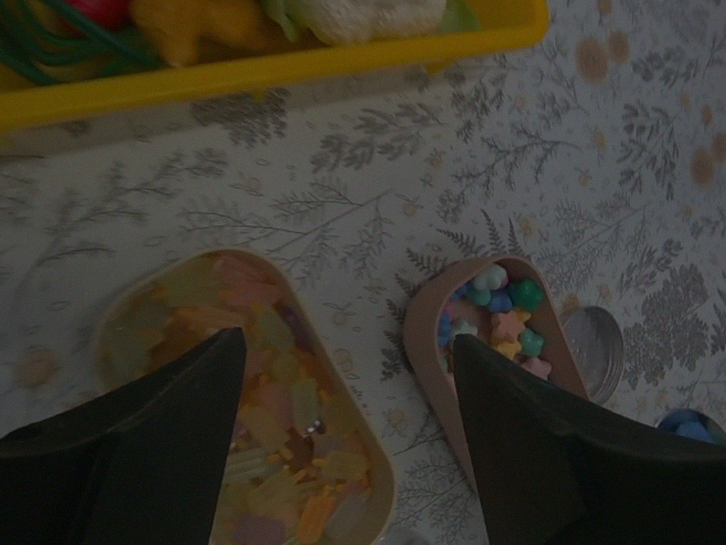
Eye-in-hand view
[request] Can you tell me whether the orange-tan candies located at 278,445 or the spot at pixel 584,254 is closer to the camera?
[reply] The orange-tan candies located at 278,445 is closest.
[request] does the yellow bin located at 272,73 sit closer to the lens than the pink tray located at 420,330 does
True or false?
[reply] True
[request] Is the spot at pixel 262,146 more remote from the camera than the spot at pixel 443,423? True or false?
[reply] False
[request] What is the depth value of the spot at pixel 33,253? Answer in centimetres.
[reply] That's 23.9 cm.
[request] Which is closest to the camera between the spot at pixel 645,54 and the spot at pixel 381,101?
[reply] The spot at pixel 381,101, it seems.
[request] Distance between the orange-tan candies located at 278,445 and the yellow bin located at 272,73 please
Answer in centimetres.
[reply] Approximately 19.3 cm.
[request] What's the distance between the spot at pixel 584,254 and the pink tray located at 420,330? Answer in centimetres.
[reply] approx 19.4 cm
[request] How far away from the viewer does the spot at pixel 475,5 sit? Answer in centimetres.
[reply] Approximately 33.4 cm.
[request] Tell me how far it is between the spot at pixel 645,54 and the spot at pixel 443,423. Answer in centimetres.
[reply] The distance is about 38.6 cm.
